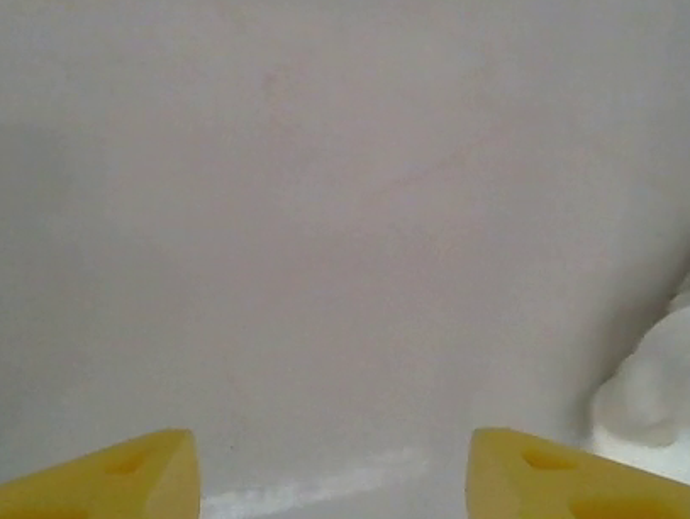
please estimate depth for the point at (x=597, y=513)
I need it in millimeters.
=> 74
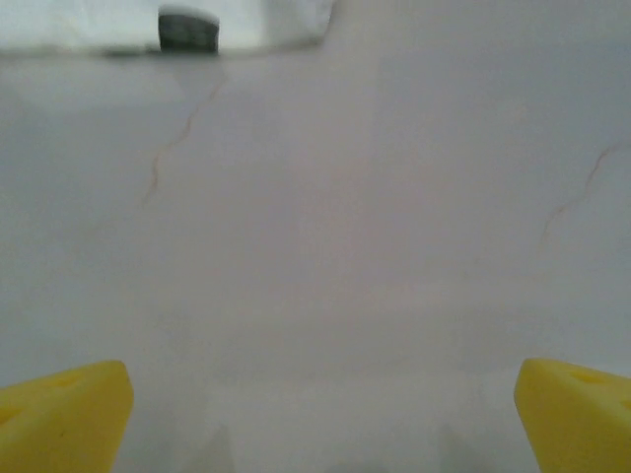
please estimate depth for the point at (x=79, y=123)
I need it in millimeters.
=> 221
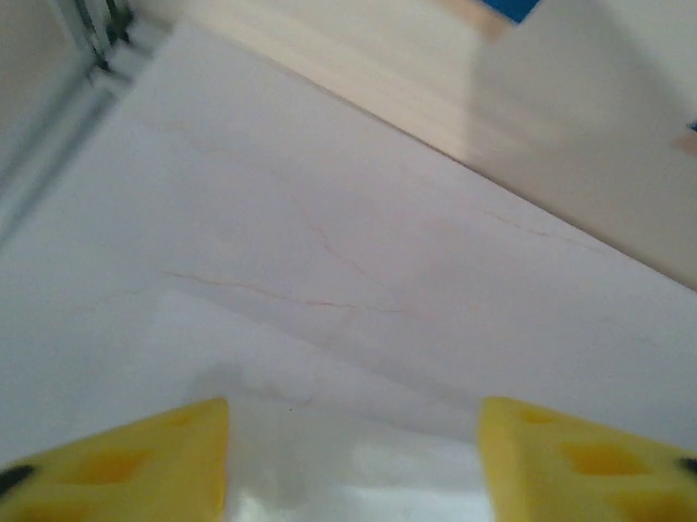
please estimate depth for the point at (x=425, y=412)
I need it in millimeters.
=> 297
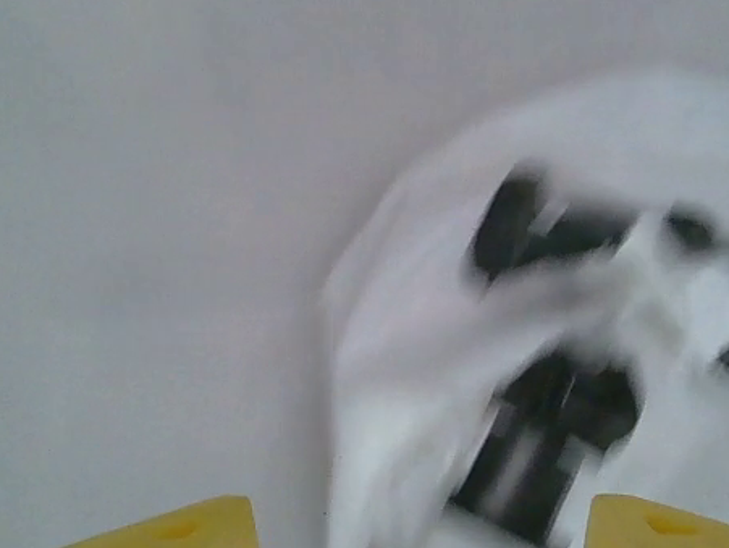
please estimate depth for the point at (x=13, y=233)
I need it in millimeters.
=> 303
